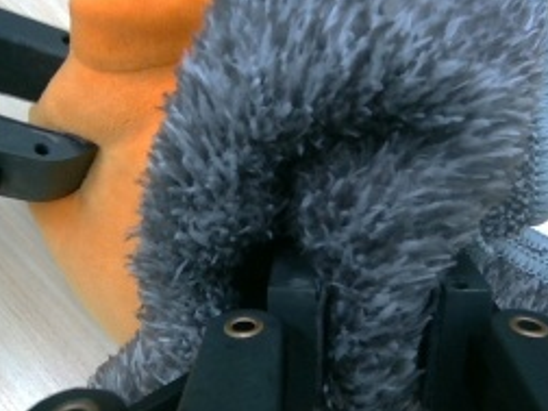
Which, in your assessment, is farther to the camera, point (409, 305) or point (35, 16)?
point (35, 16)

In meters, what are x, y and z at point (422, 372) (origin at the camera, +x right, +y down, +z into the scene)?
(0.026, 0.029, 0.078)

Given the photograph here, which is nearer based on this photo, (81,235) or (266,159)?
(266,159)

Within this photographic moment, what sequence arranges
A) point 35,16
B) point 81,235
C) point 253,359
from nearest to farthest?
point 253,359, point 81,235, point 35,16

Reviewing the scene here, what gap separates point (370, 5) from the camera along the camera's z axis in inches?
2.64

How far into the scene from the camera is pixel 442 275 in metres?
0.08

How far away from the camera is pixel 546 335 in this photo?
2.55 inches

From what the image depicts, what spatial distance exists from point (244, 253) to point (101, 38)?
8.4cm

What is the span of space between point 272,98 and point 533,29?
43 millimetres

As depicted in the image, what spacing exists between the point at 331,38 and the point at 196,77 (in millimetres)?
22

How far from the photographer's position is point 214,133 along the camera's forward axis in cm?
7.7

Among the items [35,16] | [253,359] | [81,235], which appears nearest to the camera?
[253,359]

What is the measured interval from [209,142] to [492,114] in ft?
0.14

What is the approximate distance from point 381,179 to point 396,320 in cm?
2.3

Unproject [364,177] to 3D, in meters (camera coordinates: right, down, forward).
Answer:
(0.014, -0.004, 0.074)

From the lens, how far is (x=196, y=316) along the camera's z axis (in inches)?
3.53

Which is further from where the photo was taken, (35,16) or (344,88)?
(35,16)

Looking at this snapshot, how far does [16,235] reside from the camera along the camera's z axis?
0.21 meters

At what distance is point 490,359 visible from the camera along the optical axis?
0.216 feet

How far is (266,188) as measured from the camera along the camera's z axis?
3.19 inches

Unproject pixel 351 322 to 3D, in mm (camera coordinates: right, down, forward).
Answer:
(13, 19, 76)

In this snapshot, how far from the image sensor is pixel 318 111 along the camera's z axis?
7.2 centimetres

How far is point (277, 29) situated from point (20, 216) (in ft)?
0.59
